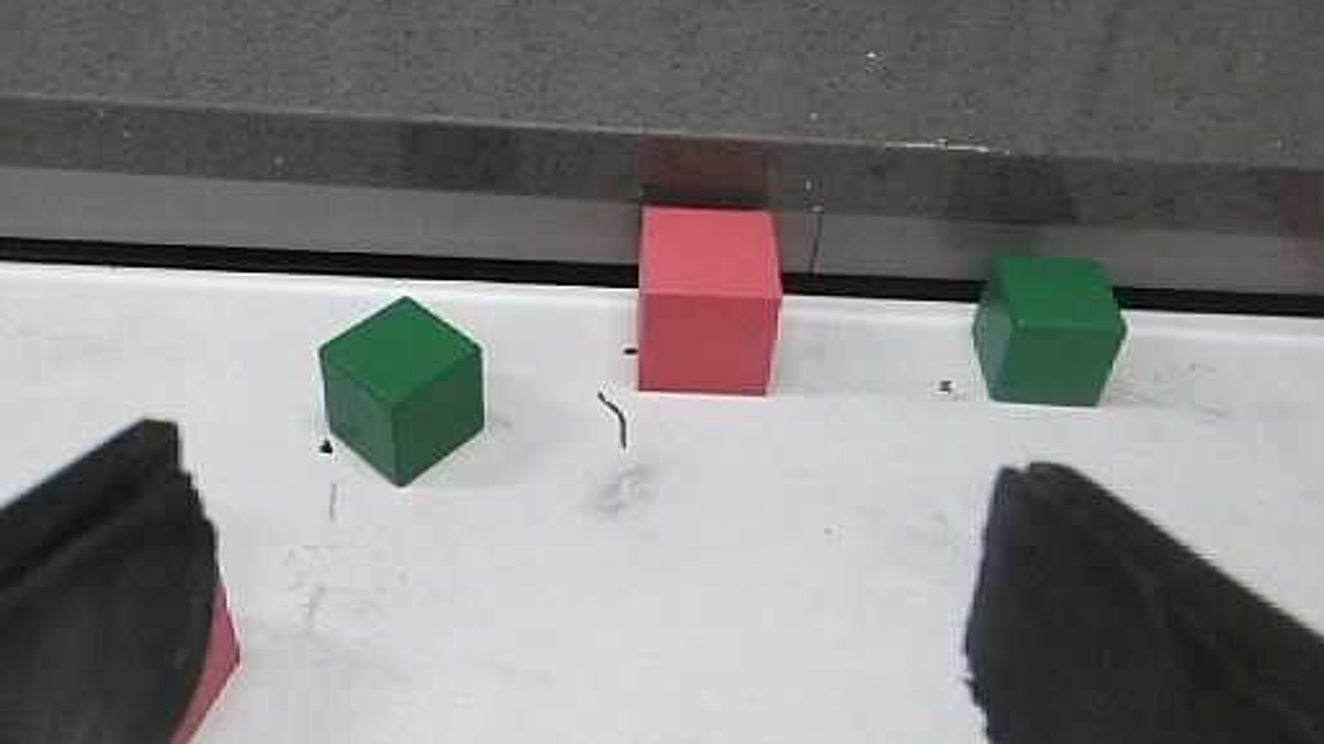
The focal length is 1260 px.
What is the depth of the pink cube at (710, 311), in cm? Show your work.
True span ≈ 8.3 cm
Endpoints: (710, 209), (710, 392)
Apparent span = 392 - 209 = 183 px
Distance = focal length × true span / apparent span = 1260 × 8.3 / 183 = 57.1 cm
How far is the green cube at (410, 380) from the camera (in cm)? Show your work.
True span ≈ 6.9 cm
Endpoints: (337, 433), (467, 341)
Apparent span = √((467 - 337)² + (433 - 341)²) = 159 px
Distance = focal length × true span / apparent span = 1260 × 6.9 / 159 = 54.7 cm
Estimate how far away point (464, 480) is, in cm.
52.6
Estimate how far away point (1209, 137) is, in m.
0.584
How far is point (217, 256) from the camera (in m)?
0.630
